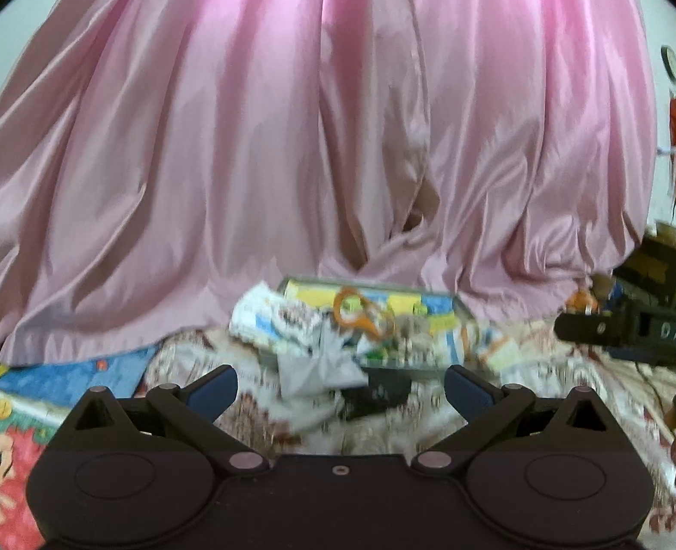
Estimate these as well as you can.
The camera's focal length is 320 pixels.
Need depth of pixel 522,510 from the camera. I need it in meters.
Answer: Roughly 0.038 m from the viewpoint.
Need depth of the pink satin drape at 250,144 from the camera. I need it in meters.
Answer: Roughly 0.522 m from the viewpoint.
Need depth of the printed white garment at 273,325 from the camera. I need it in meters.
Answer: Roughly 0.423 m from the viewpoint.
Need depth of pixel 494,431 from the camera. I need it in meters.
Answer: Roughly 0.065 m from the viewpoint.
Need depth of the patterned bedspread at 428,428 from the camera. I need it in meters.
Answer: Roughly 0.327 m from the viewpoint.
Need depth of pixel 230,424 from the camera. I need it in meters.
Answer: Roughly 0.299 m from the viewpoint.
